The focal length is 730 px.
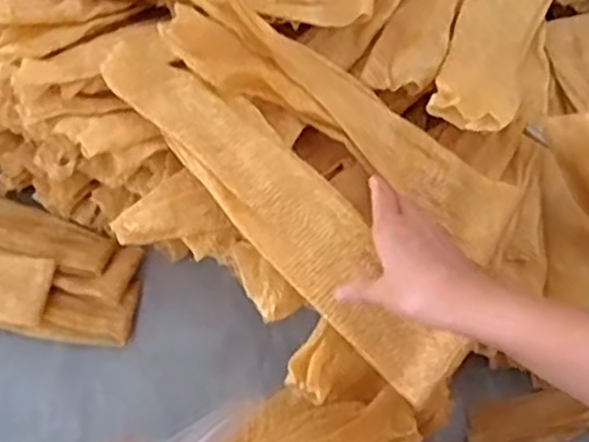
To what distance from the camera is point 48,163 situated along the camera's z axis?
786 mm

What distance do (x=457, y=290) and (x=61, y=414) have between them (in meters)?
0.498

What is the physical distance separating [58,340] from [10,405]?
86 millimetres

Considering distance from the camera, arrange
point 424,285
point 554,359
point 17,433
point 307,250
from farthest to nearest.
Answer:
point 17,433 > point 307,250 > point 424,285 > point 554,359

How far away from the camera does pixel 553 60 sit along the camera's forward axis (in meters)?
0.810

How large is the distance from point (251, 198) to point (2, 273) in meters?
0.351

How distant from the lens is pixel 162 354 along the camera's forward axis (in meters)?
0.806

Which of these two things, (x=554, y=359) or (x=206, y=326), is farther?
(x=206, y=326)

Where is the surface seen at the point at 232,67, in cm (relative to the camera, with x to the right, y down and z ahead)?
(-5.4, -13.5, 64.0)

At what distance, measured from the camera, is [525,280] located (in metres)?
0.665

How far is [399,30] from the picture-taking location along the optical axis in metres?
0.712

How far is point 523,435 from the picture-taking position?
0.747 metres

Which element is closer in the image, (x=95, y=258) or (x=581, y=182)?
(x=581, y=182)

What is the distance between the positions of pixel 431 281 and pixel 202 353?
1.228 feet

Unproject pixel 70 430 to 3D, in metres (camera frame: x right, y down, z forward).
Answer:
(-0.239, 0.223, 0.777)

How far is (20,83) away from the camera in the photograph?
0.648m

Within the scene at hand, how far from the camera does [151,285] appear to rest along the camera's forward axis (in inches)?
33.09

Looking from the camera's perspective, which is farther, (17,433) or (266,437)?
(17,433)

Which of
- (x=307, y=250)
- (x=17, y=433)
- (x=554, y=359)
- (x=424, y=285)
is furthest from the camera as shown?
(x=17, y=433)

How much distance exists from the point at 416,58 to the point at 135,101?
0.863 feet

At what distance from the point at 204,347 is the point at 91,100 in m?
0.297

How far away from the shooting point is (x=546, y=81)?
792 mm

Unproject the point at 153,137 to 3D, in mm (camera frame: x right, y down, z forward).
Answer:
(-126, -75, 651)
